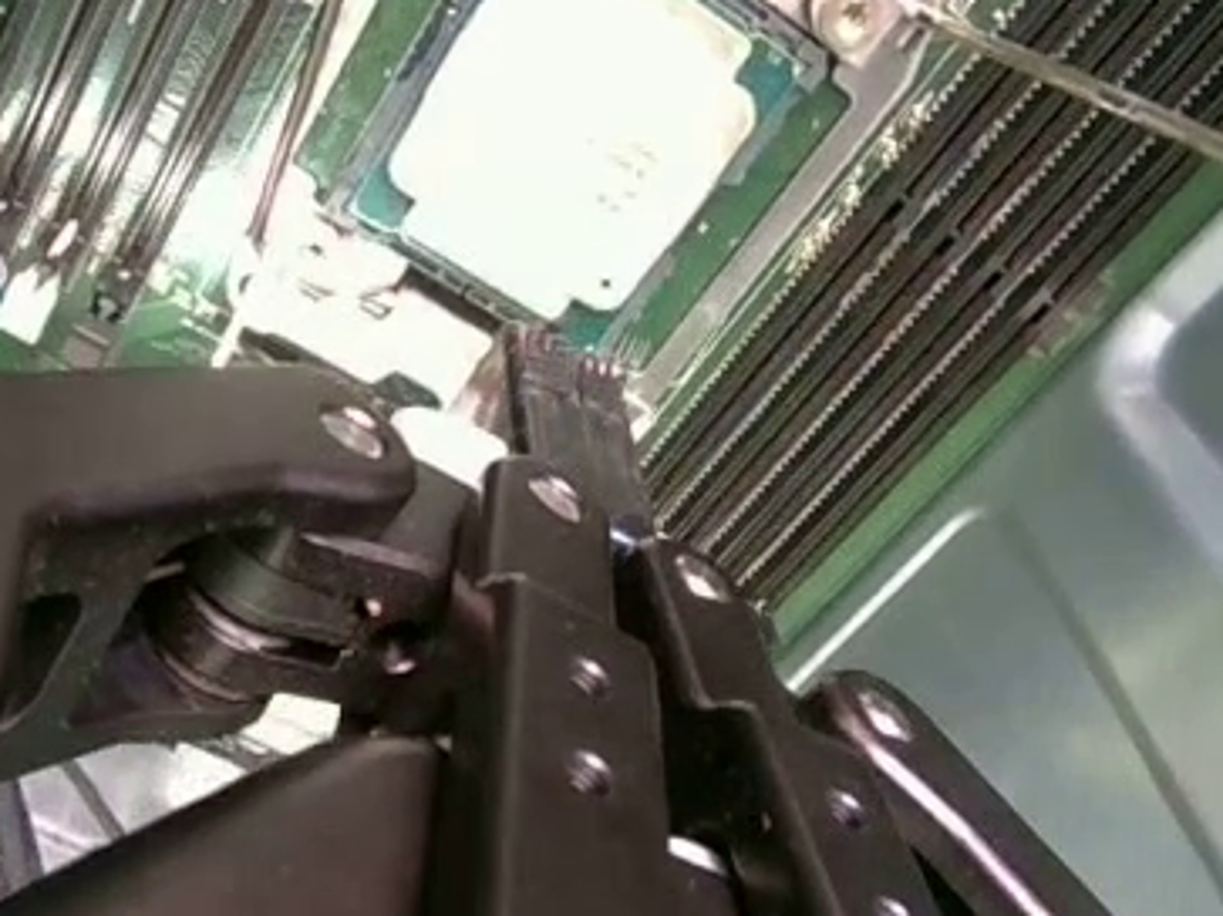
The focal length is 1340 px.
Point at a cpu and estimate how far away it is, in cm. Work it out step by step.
Location: (581, 129)
Opposite edges: (454, 50), (695, 210)
Size in pixels = √((695 − 454)² + (210 − 50)²) = 289 px
Physical size ≈ 4.3 cm
Distance from the camera = focal length × physical size / size in pixels = 1340 × 4.3 / 289 = 19.9 cm
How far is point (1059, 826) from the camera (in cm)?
18.3
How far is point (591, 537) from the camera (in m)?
0.129
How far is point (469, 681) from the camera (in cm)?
9.9
